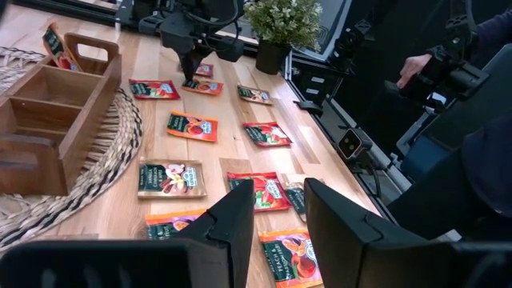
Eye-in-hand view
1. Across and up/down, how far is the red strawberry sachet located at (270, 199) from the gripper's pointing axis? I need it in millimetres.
6 to the right, then 124 down
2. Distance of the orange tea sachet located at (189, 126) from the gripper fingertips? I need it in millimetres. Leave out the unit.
317
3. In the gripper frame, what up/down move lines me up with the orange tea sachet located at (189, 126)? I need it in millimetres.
53 down
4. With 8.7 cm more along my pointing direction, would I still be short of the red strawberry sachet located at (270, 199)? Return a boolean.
true
